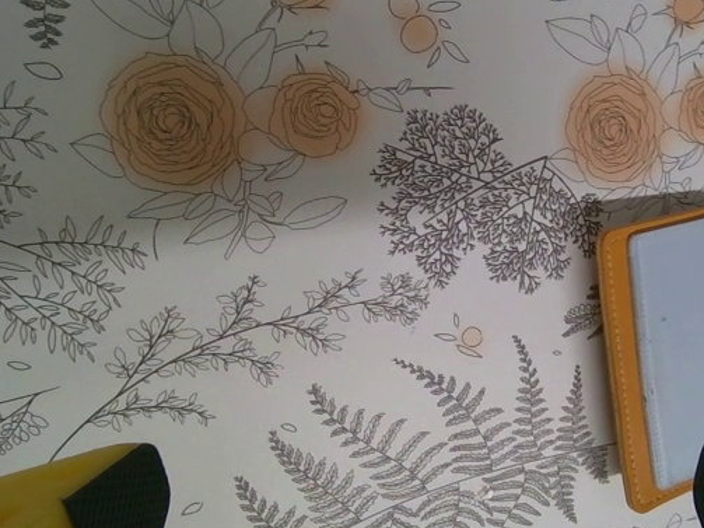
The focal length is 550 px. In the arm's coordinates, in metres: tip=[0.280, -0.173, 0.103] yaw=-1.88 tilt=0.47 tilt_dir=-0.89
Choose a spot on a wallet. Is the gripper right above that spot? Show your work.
Wallet: pixel (617, 366)
Where the gripper would land: (355, 355)
Error right in the image ≈ 0.092 m
Error up in the image ≈ -0.008 m
Image right, in the arm's axes = (cos(yaw), sin(yaw)) = (cos(-1.88), sin(-1.88)) = (-0.304, -0.953)
Image up, in the arm's axes = (-sin(yaw), cos(yaw)) = (0.953, -0.304)
Move = error right · image right + error up · image up = 0.092 · (-0.304, -0.953) + (-0.008) · (0.953, -0.304) = (-0.036, -0.085) m
New position = tip + move = (0.280, -0.173) + (-0.036, -0.085) = (0.244, -0.258) m
Distance to move = √((-0.036)² + (-0.085)²) = 0.092 m
Lined up (within 0.02 m)? 0.092 ≥ 0.02, so no
